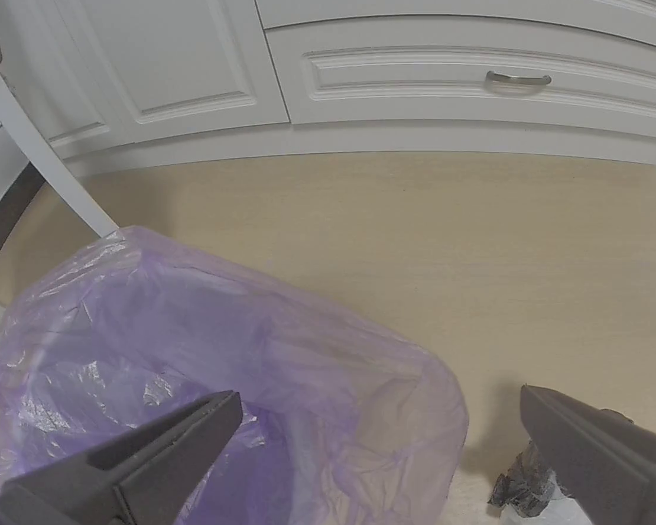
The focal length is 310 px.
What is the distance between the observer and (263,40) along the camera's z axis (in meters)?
0.41

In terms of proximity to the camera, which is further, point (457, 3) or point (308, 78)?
point (308, 78)

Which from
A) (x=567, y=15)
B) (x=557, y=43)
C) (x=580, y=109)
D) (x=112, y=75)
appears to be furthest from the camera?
(x=112, y=75)

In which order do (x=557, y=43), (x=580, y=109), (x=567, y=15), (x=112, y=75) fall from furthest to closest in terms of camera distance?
(x=112, y=75), (x=580, y=109), (x=557, y=43), (x=567, y=15)

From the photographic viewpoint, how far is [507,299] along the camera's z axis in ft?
1.22

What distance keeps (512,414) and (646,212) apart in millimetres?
465

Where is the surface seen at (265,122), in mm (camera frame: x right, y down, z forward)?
(-124, -263, 550)

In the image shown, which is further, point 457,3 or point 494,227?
point 494,227

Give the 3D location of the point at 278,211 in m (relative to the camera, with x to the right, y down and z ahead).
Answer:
(-0.089, -0.090, 0.544)

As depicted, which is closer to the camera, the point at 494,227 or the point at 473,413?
the point at 473,413

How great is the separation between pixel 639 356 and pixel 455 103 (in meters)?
0.48

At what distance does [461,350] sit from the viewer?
353 mm

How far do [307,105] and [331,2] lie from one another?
186 millimetres

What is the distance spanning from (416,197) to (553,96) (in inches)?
11.75

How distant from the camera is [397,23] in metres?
0.35

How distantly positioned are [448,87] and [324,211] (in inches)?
11.58

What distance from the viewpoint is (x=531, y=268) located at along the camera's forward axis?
15.12 inches

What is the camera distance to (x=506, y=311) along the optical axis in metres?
0.36

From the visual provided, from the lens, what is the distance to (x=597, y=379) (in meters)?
0.28

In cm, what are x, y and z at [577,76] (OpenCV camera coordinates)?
(39.0, -29.6, 33.5)

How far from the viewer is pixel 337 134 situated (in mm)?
559

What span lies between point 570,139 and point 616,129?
94 millimetres

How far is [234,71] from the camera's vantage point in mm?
467
